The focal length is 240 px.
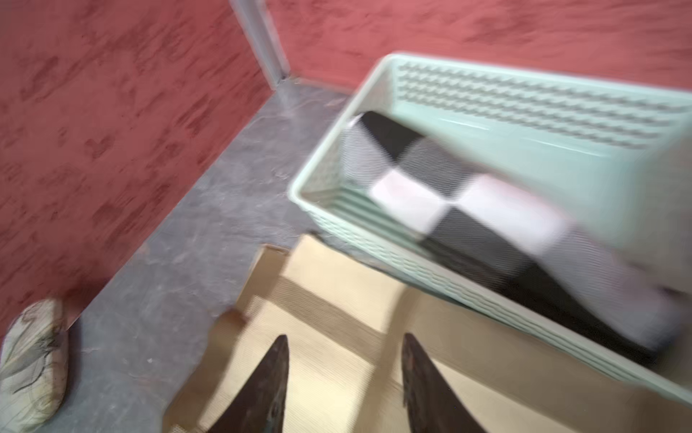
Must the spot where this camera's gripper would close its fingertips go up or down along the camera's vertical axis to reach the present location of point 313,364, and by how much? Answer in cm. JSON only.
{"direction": "down", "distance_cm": 9.6}

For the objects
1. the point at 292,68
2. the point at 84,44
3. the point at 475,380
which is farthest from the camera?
the point at 292,68

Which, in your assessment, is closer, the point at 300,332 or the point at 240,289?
the point at 300,332

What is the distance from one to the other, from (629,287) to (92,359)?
1.917 ft

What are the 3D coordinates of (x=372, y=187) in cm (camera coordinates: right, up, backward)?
(3.7, 2.9, -28.8)

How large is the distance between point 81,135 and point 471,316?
56.1 centimetres

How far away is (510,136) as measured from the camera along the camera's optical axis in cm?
33.9

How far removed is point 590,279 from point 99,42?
60.5 cm

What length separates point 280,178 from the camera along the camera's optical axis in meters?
0.407

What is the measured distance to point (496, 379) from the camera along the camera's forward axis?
0.740 ft

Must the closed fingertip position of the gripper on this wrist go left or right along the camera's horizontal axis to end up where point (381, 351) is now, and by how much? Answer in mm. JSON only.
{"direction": "right", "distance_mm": 42}

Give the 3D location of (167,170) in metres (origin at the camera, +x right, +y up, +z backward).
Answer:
(-0.332, 0.077, -0.460)

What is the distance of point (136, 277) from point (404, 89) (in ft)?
1.626

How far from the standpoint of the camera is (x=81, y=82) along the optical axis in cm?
33.3

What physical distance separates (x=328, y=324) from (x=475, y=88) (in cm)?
33.5

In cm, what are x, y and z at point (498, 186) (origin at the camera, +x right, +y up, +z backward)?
(14.4, 2.4, -22.2)

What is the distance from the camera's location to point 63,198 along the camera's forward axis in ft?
1.176

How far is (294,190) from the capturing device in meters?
0.280

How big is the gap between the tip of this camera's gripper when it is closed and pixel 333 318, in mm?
198

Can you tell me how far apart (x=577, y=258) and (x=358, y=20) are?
1.311 ft

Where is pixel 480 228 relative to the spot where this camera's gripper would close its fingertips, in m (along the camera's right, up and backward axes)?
(0.129, 0.038, -0.131)

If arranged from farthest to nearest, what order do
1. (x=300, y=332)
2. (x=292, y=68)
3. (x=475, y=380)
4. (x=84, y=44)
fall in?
1. (x=292, y=68)
2. (x=84, y=44)
3. (x=300, y=332)
4. (x=475, y=380)

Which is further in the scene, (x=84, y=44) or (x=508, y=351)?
(x=84, y=44)

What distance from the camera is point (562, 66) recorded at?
11.33 inches

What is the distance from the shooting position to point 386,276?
11.47 inches

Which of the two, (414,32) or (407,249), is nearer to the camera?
(407,249)

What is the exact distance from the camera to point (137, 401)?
29.2 cm
